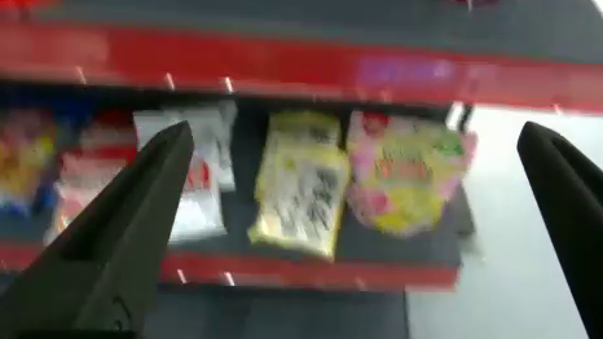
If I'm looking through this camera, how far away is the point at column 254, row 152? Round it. 80 centimeters.
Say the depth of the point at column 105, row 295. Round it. 8 centimeters.
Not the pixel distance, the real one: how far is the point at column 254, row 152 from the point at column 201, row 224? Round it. 17 centimeters.
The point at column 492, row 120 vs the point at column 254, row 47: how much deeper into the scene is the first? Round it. 131 centimeters.
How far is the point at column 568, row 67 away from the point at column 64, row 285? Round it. 37 centimeters.
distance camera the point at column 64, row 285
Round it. 7 centimeters.
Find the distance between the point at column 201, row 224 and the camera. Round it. 70 centimeters.
